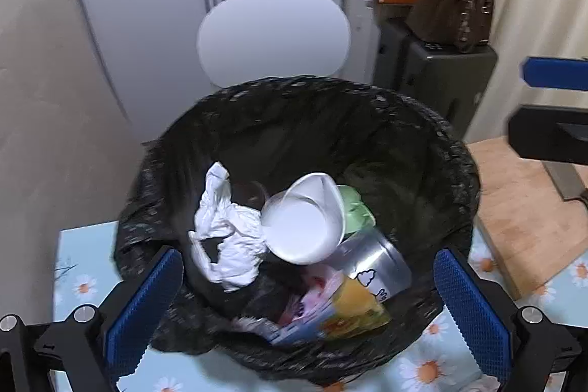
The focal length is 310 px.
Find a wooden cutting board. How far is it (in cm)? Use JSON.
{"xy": [542, 222], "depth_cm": 36.2}
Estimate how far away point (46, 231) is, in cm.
35.6
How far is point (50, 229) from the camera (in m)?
0.369
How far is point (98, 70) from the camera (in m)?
0.661
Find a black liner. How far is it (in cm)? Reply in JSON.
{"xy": [435, 145], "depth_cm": 23.8}
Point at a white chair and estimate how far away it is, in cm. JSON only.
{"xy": [272, 38], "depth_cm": 78.3}
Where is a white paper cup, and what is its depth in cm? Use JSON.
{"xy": [303, 219], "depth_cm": 24.2}
